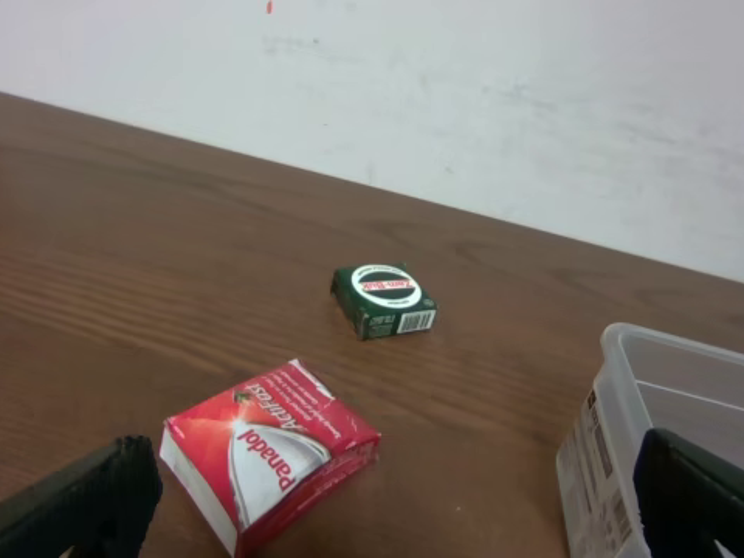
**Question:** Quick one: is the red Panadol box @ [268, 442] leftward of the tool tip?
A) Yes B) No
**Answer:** A) Yes

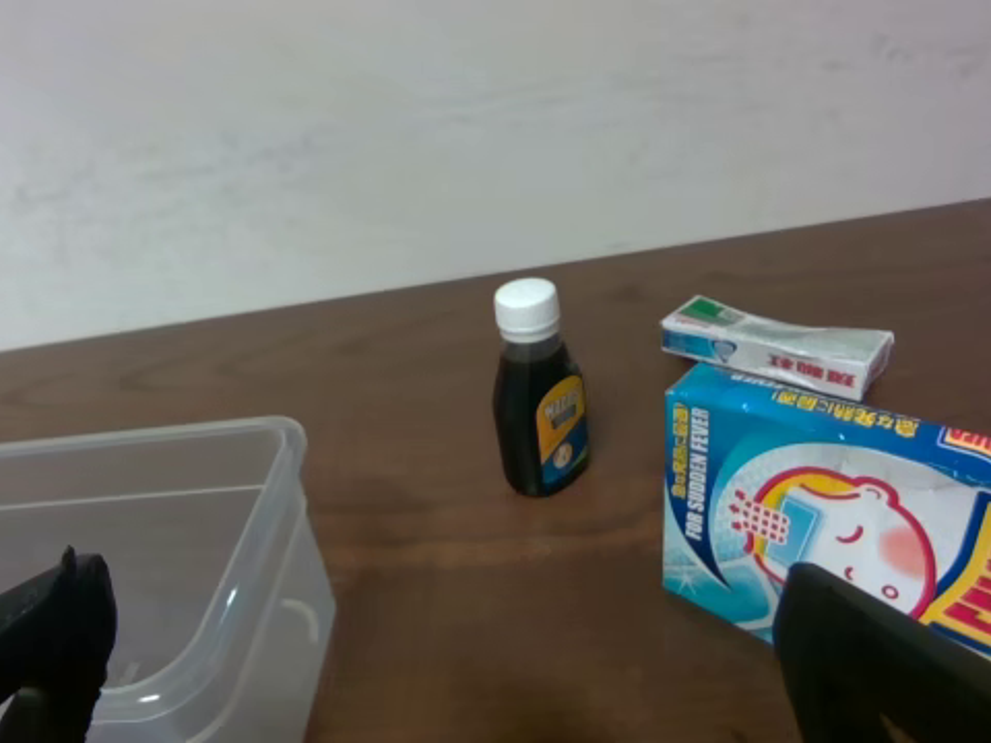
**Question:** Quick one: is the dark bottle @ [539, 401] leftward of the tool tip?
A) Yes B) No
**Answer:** B) No

